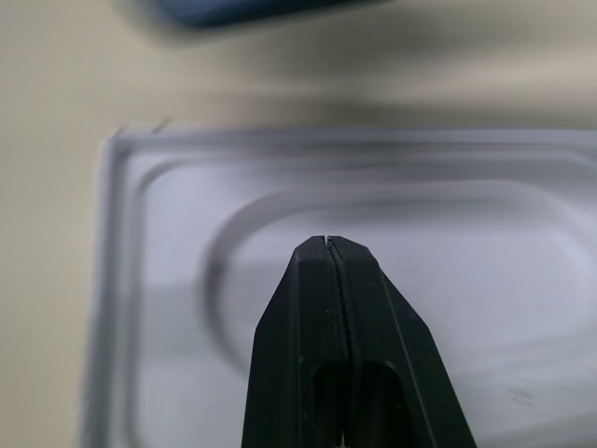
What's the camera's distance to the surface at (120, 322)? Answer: 90 mm
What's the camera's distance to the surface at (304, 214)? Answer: 115 mm
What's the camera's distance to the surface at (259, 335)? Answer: 65 mm
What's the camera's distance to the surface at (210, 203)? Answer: 112 mm
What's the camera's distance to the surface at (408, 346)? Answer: 61 mm
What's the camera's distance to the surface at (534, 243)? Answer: 128 mm
